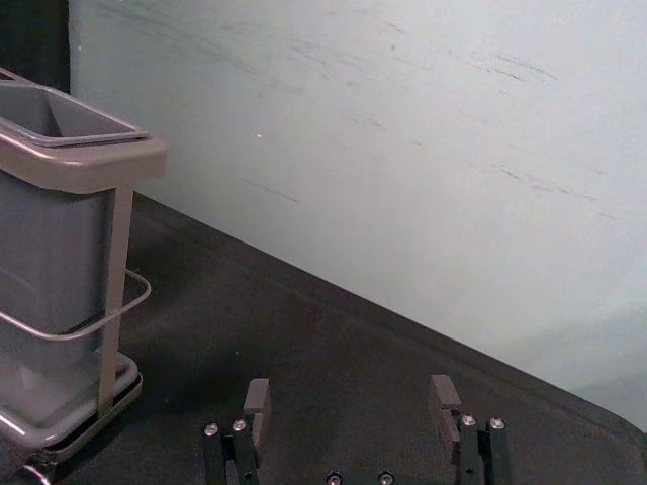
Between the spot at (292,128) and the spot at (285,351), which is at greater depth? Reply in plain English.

Out of the spot at (292,128) and the spot at (285,351), the one further from the camera is the spot at (292,128).

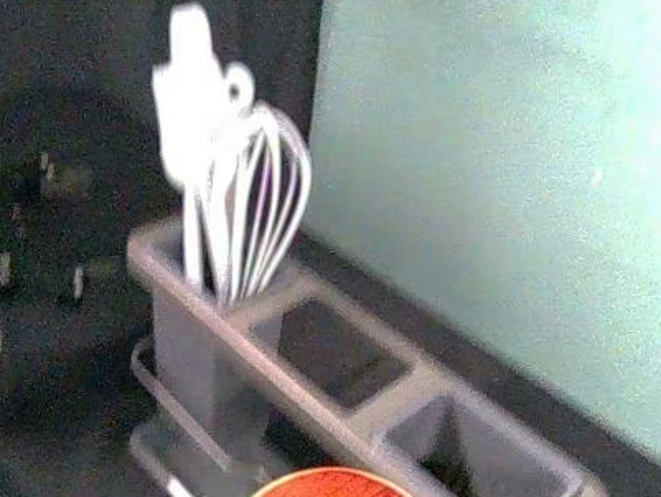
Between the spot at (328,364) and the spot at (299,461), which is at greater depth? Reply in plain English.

Out of the spot at (328,364) and the spot at (299,461), the one further from the camera is the spot at (299,461).

